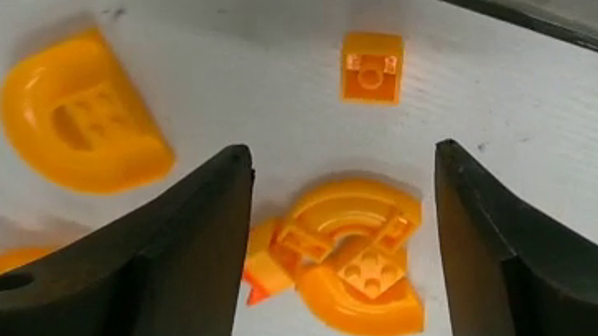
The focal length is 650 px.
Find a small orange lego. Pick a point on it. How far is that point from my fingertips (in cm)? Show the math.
Where the fingertips would meet: pixel (342, 156), depth ≈ 14.9 cm
Small orange lego: pixel (371, 58), depth ≈ 17.2 cm
Forward = object depth - fingertip depth = 17.2 - 14.9 = 2.3 cm
Right of the fingertips ≈ 0.7 cm
Down from the fingertips ≈ -2.3 cm
Total distance = √(forward² + right² + down²) = √(2.3² + 0.7² + (-2.3)²) = 3.3 cm
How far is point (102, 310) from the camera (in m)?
0.066
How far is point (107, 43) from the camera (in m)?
0.181
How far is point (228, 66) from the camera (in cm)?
18.2
